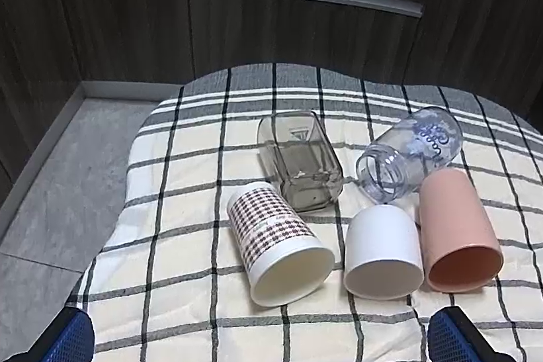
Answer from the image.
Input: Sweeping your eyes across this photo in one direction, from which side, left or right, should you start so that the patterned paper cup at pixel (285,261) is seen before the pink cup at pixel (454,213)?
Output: left
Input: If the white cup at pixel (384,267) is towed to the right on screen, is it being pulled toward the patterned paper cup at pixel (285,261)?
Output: no
